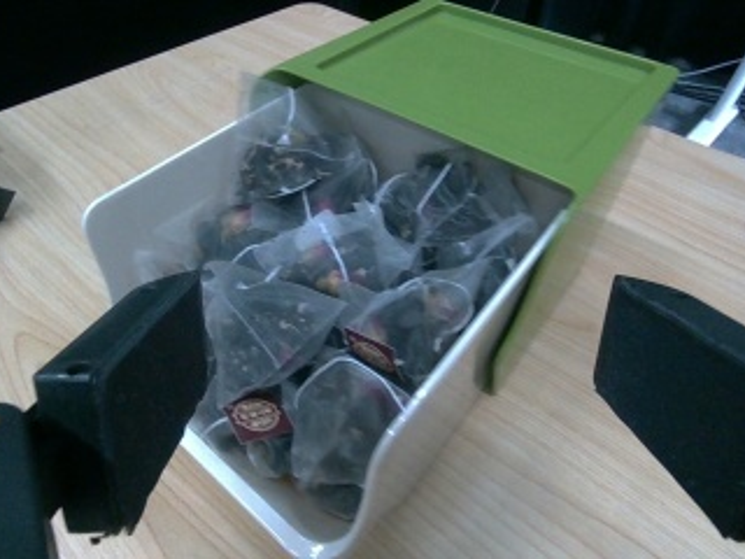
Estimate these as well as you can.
To reach the lid at (541, 98), the dark red tag at (257, 415) would have to move horizontally in the image, toward the right.
With respect to the box at (445, 78), the dark red tag at (257, 415) is positioned to the left in the frame.
the on-screen vertical direction for getting the dark red tag at (257, 415) to the lid at (541, 98) is up
The vertical direction in the picture that takes the dark red tag at (257, 415) to the box at (445, 78) is up.
